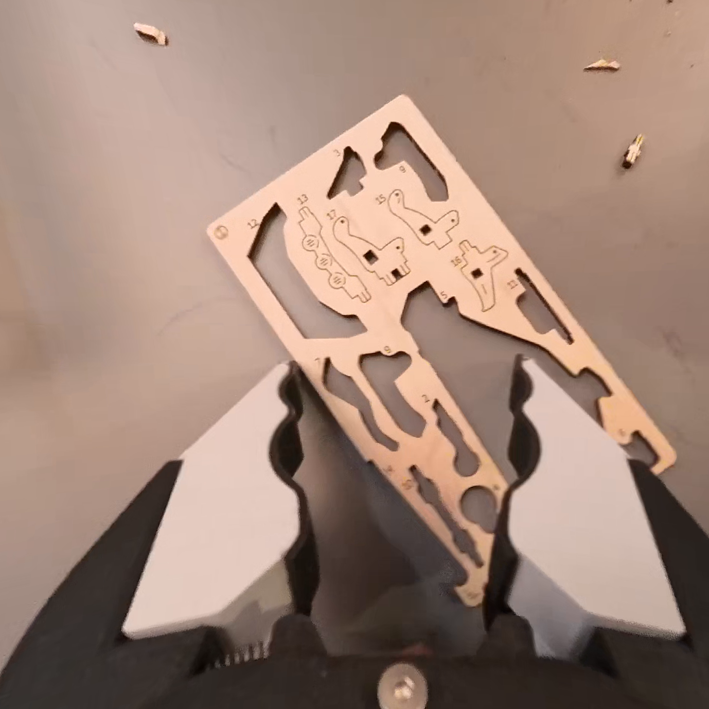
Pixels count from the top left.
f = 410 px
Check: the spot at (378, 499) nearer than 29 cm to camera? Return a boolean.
True
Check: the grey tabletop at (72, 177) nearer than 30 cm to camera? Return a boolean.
True
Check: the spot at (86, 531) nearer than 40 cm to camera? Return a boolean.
True
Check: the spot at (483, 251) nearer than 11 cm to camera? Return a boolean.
False
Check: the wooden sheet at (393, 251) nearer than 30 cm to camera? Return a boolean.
True
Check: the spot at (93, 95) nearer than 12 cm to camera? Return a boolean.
False
